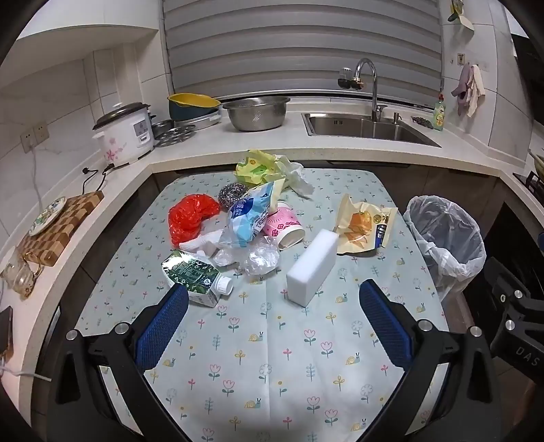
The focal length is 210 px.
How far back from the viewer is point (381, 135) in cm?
93.5

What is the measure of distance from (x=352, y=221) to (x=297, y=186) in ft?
0.638

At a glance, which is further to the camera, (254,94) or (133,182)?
(254,94)

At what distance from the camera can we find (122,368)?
44mm

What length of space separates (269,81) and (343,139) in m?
0.638

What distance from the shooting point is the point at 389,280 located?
30.0 cm

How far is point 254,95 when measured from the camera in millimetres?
1010

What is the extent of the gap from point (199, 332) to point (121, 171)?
68.9cm

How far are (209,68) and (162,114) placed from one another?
1.288ft

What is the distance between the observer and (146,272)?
1.197ft

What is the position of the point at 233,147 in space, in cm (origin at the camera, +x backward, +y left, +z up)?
(-64.5, 12.6, 23.9)

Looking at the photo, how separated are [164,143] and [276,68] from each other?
27.20 inches

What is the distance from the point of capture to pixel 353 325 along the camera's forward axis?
0.255 metres

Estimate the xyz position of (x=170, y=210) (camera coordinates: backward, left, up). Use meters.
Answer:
(-0.398, 0.209, 0.021)

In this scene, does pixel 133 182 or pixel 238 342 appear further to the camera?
pixel 133 182

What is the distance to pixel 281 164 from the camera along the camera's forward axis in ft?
1.615

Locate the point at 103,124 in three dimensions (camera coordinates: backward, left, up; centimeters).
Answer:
(-53.1, 62.7, 35.8)

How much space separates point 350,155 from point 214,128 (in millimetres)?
618

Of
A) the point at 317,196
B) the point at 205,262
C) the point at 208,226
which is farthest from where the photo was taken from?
the point at 317,196

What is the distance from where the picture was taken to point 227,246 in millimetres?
332

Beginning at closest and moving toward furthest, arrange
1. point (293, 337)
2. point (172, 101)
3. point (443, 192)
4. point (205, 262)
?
point (293, 337)
point (205, 262)
point (443, 192)
point (172, 101)

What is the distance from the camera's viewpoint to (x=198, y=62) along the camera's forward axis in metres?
0.880

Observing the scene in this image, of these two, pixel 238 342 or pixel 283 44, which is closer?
pixel 238 342
